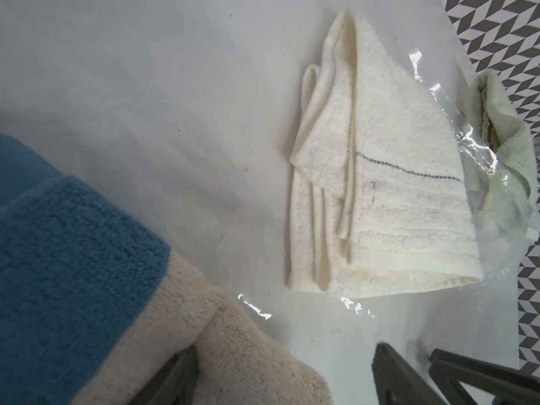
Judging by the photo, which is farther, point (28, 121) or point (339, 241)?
point (339, 241)

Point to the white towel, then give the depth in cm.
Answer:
(392, 171), 18.0 cm

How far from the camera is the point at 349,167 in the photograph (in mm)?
165

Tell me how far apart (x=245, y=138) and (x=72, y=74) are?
0.083 meters

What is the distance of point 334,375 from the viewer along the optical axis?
17.2 centimetres

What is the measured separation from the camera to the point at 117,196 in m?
0.101

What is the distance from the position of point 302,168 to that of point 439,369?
8.72 inches

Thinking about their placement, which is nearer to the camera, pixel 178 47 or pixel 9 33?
pixel 9 33

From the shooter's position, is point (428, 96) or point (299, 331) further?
point (428, 96)

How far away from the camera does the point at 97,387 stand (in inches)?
2.49

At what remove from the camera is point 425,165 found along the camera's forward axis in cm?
20.0

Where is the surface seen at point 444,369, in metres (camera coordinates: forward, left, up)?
(0.218, -0.156, -0.141)

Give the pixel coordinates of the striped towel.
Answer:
[22, 262]

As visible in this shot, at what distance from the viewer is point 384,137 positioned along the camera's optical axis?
0.180 m

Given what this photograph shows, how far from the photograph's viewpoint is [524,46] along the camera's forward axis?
0.411 meters

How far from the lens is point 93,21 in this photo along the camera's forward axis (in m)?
0.102

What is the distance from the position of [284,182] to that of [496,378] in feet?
0.738

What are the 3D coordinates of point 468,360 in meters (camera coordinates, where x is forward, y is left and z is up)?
(0.214, -0.174, -0.130)

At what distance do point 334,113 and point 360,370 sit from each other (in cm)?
18.4
